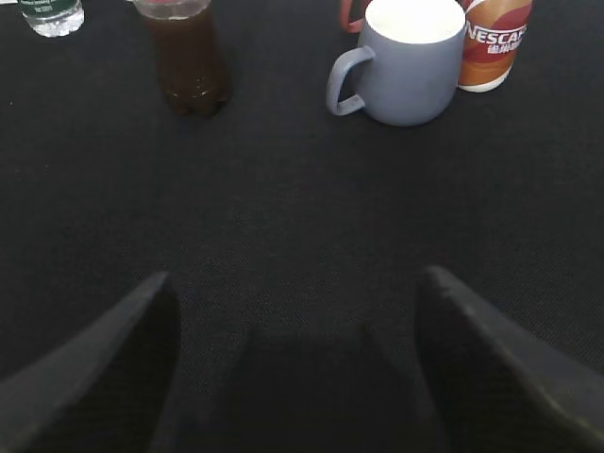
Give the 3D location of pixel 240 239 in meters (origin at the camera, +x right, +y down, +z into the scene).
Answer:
(-0.043, 0.020, 0.308)

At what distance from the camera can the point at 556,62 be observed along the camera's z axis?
39.3cm

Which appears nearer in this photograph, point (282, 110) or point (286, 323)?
point (286, 323)

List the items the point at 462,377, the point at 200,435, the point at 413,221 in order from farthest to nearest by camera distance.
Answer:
the point at 413,221 → the point at 200,435 → the point at 462,377

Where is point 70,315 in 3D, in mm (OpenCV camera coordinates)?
(-142, 64, 283)

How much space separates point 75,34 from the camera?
453 mm

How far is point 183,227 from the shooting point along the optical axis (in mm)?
316

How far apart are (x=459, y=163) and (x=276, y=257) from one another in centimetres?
15.0

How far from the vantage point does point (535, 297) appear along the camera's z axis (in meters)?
0.274

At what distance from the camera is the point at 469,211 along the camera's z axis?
1.021ft

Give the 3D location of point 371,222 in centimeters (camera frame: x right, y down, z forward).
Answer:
(4.5, 0.9, 31.0)

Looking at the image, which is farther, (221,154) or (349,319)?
(221,154)

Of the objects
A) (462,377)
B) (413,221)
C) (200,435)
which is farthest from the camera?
(413,221)

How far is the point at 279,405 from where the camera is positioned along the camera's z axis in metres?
0.247

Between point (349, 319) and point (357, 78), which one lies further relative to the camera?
point (357, 78)

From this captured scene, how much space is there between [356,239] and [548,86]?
215mm

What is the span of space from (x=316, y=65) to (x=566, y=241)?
24.2 cm

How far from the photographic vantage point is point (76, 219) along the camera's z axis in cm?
32.4

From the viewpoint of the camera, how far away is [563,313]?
0.267 meters

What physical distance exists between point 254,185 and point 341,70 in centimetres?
10.2

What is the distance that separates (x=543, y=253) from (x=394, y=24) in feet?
0.595

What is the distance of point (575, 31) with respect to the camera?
41.6 cm

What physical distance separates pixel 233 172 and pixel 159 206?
58 mm
